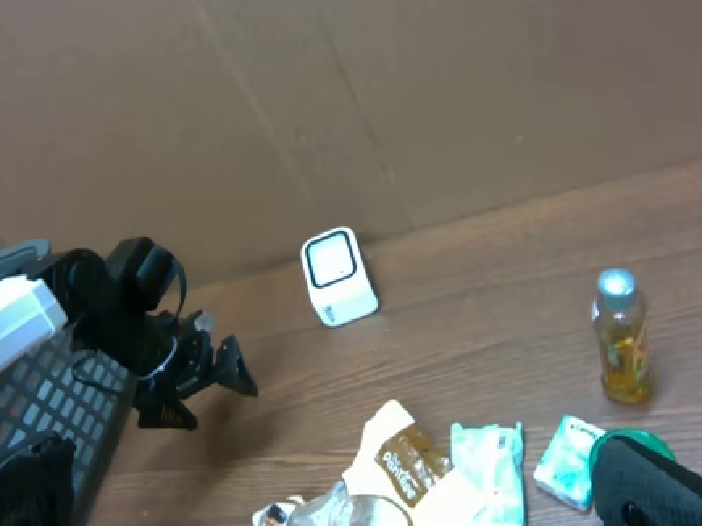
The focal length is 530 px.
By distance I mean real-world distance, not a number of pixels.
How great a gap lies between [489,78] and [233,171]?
409 millimetres

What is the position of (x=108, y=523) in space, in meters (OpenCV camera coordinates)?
(-0.332, 0.357, 0.704)

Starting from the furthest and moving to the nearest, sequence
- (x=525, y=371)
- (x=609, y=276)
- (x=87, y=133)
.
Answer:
(x=87, y=133) > (x=525, y=371) > (x=609, y=276)

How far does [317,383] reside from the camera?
73.1cm

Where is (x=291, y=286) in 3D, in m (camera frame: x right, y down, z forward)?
(-0.103, 0.040, 0.903)

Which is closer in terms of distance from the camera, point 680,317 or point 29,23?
point 680,317

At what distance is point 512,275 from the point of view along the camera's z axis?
719 millimetres

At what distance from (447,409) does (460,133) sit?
0.379 m

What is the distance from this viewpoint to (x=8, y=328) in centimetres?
43.2

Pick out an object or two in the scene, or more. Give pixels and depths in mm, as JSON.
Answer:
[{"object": "brown cardboard wall", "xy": [481, 92], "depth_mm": 698}]

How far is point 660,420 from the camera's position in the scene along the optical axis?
514 millimetres

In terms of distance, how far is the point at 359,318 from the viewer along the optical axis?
783mm

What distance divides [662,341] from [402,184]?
41.3 centimetres

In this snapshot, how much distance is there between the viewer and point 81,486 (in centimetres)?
71.6

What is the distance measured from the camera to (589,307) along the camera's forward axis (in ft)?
2.082

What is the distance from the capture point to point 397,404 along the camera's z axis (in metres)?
0.597

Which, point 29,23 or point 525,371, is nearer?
point 525,371

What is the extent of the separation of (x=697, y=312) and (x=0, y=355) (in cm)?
69.0
